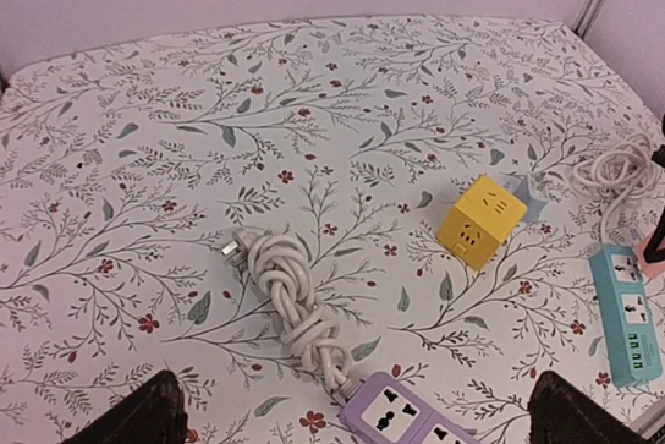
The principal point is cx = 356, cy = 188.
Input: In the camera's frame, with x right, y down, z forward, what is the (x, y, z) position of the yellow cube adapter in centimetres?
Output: [11.3, 3.1, 36.8]
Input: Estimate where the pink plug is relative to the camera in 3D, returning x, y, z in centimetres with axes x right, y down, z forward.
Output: [31.9, 9.0, 36.8]
